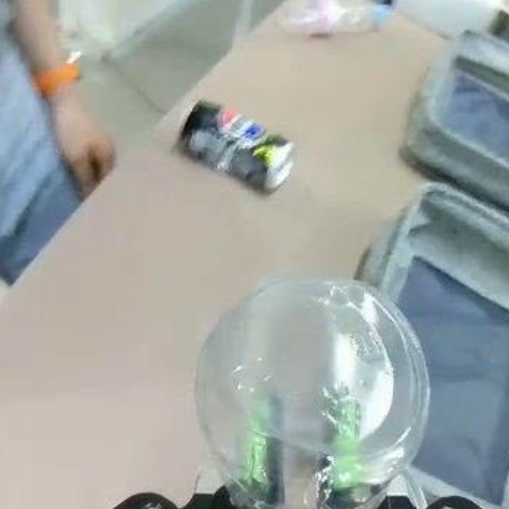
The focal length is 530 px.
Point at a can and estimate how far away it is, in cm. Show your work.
Position in the image: (219, 137)
Endpoints: (185, 120), (289, 172)
Apparent span = √((289 − 185)² + (172 − 120)²) = 116 px
True span ≈ 11.7 cm
Distance = focal length × true span / apparent span = 530 × 11.7 / 116 = 53.5 cm
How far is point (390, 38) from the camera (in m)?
0.736
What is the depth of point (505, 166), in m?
0.530
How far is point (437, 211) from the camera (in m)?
0.505
